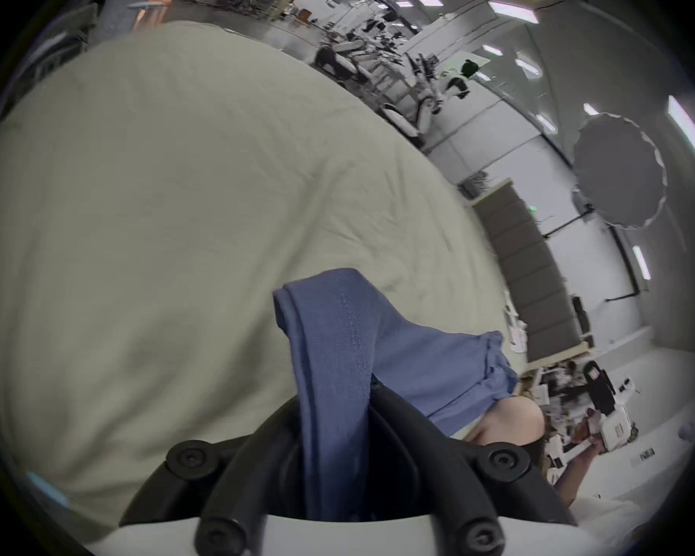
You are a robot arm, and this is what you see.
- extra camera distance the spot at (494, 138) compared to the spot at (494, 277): 1.383m
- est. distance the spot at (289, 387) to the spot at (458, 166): 3.548m
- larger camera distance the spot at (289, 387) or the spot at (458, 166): the spot at (458, 166)
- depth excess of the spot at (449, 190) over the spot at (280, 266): 0.809m
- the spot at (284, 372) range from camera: 0.155m
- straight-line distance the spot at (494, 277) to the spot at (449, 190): 0.499m
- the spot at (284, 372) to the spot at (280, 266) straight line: 0.092m
